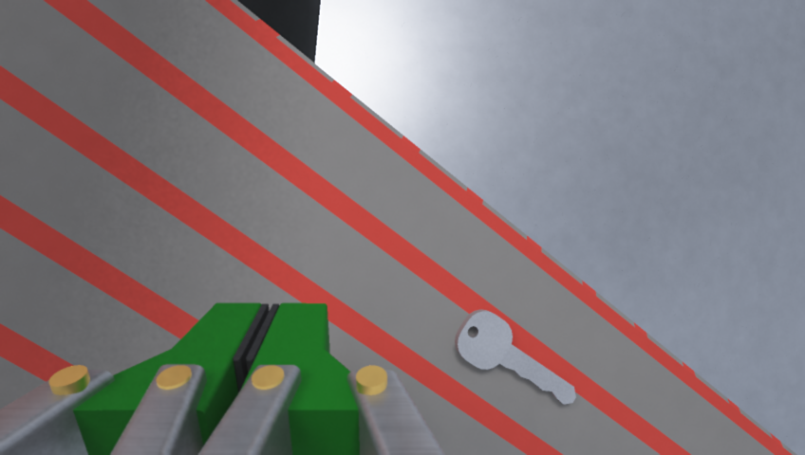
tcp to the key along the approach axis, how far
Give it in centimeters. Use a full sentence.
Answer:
The along-axis distance from the fingertips to the key works out to 4.9 centimeters.
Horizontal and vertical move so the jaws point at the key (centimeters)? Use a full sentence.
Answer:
The in-plane displacement between the gripper axis and the key amounts to 6.2 centimeters right and 4.4 centimeters down.
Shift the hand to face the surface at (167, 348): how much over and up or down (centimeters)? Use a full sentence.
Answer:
Centering the claw on the surface at (167, 348) means moving it 4.4 centimeters left and 3.0 centimeters down.
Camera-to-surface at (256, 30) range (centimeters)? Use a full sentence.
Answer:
Seen from the camera, the surface at (256, 30) lies at a depth of 13.5 centimeters.
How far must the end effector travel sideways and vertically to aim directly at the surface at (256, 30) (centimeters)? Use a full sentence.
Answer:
Pointing the fingers straight at the surface at (256, 30) calls for a shift of 1.8 centimeters left and 6.0 centimeters up.
